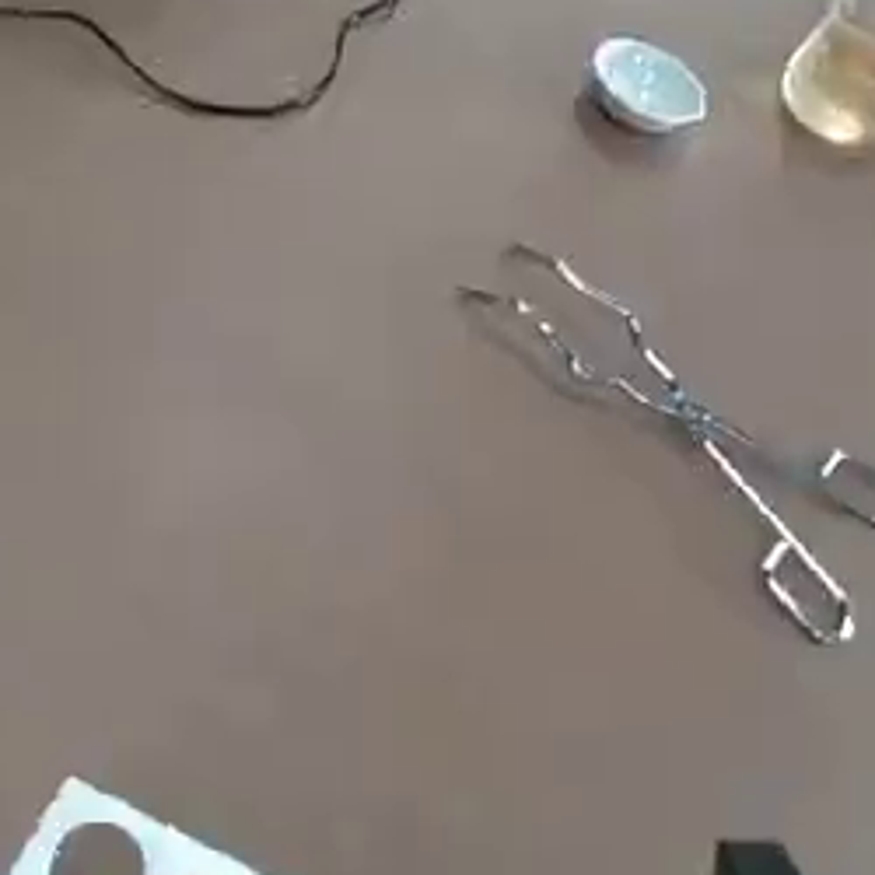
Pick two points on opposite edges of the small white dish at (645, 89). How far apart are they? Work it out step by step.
Real size ~ 6.7 cm
Edges: (592, 62), (702, 117)
Apparent size = sqrt((702 - 592)**2 + (117 - 62)**2) = 123 px
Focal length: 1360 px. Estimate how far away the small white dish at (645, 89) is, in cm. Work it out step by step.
Depth = focal length * real size / apparent size = 1360 * 6.7 / 123 = 74.1 cm
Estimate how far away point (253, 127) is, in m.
0.66
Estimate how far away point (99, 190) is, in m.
0.60
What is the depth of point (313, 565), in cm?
52.4
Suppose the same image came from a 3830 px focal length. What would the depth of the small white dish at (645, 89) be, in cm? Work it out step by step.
Depth = focal length * real size / apparent size = 3830 * 6.7 / 123 = 208.6 cm
